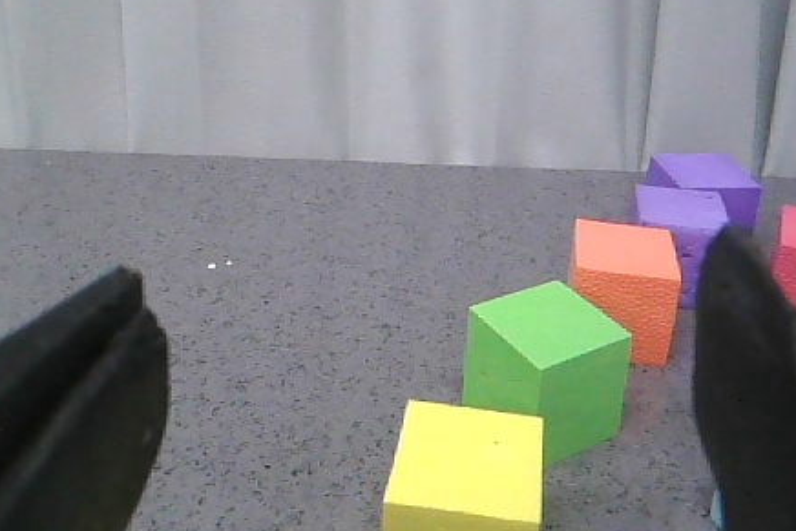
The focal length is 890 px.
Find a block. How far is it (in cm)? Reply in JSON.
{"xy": [462, 493], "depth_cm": 34.7}
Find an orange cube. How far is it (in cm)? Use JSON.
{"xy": [625, 269], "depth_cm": 51.5}
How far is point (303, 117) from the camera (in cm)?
77.4
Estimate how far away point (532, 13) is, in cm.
74.0
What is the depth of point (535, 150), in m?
0.794
